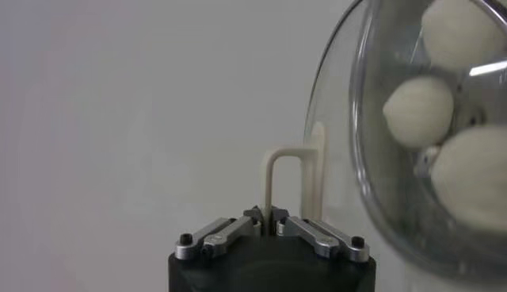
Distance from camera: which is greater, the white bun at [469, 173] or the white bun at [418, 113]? Of the white bun at [469, 173] and the white bun at [418, 113], the camera is farther from the white bun at [418, 113].
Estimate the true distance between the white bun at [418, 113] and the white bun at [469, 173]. The real-world distance between the white bun at [418, 113] and the white bun at [469, 173] is approximately 91 mm.
